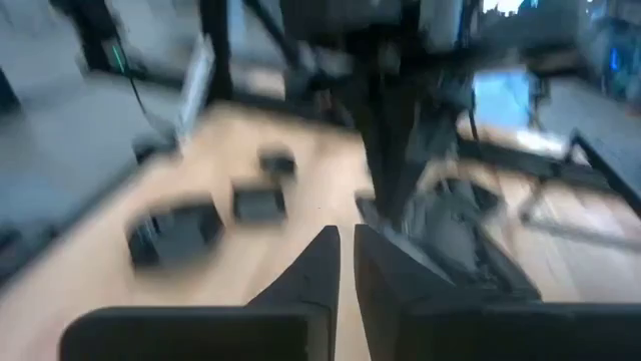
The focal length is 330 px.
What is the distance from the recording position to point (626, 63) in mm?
3324

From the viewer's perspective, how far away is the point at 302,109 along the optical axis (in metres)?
0.584

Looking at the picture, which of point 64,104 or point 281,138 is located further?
point 64,104

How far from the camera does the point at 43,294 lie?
278 mm

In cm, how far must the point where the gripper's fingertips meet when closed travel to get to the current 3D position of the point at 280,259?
24.3

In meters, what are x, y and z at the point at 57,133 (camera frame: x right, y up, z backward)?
(-1.464, 0.277, -1.817)

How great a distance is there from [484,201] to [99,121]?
2.231m

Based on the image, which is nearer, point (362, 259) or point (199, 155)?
point (362, 259)

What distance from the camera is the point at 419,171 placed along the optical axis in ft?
0.634

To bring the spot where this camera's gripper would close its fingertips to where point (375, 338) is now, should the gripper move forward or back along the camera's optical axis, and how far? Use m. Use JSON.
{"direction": "back", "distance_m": 0.026}

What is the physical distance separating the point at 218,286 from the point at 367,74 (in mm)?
233

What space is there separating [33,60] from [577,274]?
349.1cm

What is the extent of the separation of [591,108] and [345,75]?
4034mm

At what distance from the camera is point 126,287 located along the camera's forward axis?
11.52 inches

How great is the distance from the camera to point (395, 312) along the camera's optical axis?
0.068 metres

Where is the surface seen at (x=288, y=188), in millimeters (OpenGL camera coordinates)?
(-38, -7, -431)

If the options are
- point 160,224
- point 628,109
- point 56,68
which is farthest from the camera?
point 628,109

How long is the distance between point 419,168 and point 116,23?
635 millimetres

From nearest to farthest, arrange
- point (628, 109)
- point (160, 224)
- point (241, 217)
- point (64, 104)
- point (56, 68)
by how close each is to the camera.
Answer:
point (160, 224) < point (241, 217) < point (64, 104) < point (56, 68) < point (628, 109)

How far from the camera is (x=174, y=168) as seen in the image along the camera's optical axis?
433mm

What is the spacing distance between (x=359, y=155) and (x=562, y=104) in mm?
3594

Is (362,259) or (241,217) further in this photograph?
(241,217)

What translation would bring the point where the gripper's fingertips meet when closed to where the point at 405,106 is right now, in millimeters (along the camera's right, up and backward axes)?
(37, 60, -68)

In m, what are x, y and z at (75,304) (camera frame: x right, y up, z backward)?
(-0.206, -0.103, -0.274)

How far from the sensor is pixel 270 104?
0.586m

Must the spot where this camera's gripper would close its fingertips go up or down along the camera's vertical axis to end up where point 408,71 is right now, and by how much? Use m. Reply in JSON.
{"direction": "up", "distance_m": 0.078}

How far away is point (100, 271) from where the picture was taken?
0.302m
